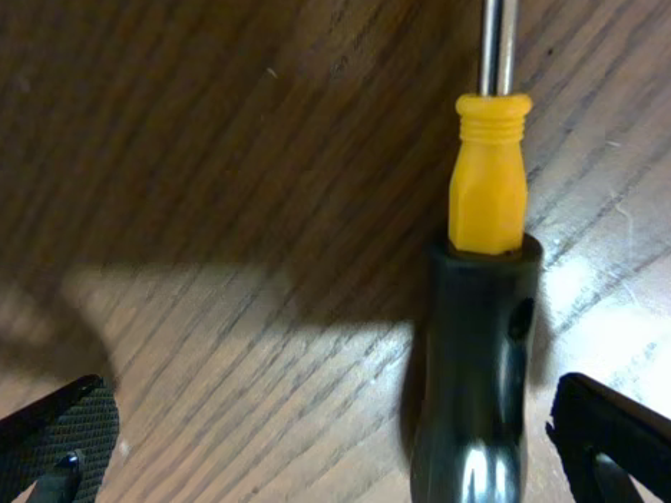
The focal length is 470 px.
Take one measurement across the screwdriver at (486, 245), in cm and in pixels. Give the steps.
Real span ≈ 1.7 cm
Edges: (433, 242), (541, 250)
Span in pixels = √((541 - 433)² + (250 - 242)²) = 108 px
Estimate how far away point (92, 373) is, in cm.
10.0
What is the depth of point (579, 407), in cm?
8.6
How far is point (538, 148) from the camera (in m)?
0.080
